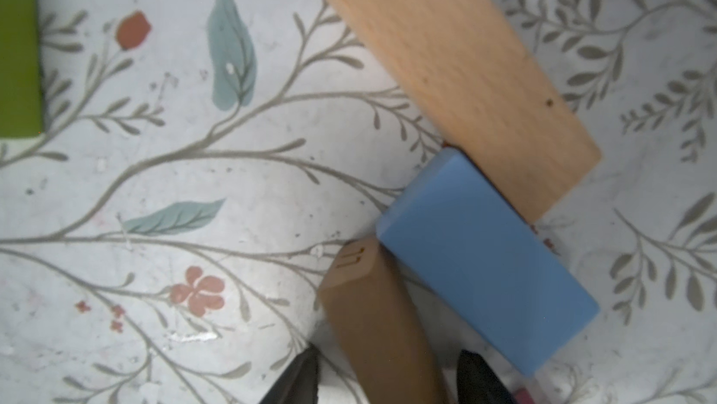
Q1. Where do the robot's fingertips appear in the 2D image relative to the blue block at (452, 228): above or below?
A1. In the 2D image, the robot's fingertips are below the blue block at (452, 228).

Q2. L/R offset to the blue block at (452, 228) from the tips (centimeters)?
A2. Estimate: 1.5 centimeters right.

